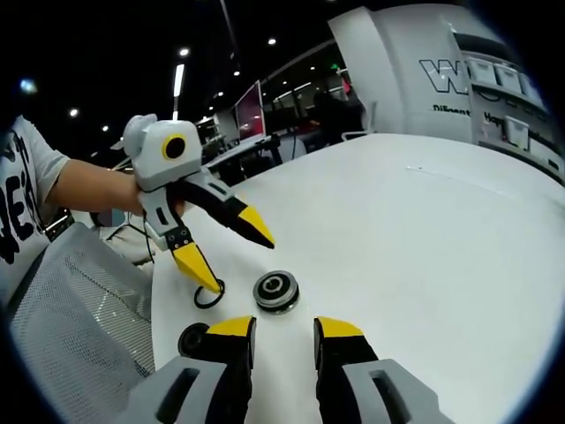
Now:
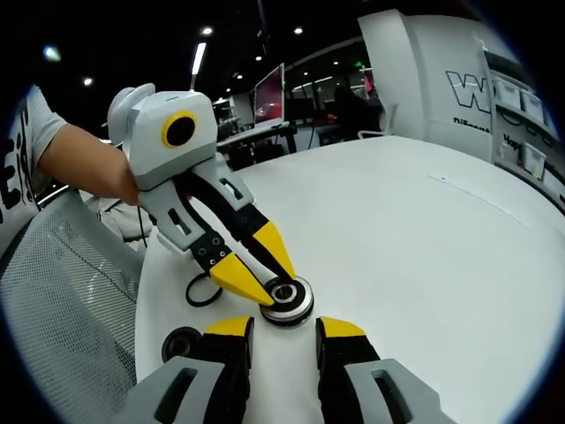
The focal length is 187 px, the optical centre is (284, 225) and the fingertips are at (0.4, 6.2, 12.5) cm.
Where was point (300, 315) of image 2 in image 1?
[287, 300]
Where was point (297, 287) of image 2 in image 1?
[283, 279]
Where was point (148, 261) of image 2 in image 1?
[157, 273]
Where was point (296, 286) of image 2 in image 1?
[282, 278]
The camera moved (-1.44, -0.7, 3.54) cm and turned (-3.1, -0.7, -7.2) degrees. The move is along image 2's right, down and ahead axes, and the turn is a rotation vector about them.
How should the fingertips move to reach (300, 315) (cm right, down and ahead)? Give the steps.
Same point in image 1: (287, 300)
Lens distortion: too large to triangulate
Estimated depth: about 12.1 cm
Right of the camera: about 1.2 cm
Down from the camera: about 6.3 cm
Offset = (right, down, depth) - fingertips = (1.2, 6.3, 12.1) - (0.4, 6.2, 12.5) = (0.8, 0.1, -0.4) cm
Between the fingers? yes
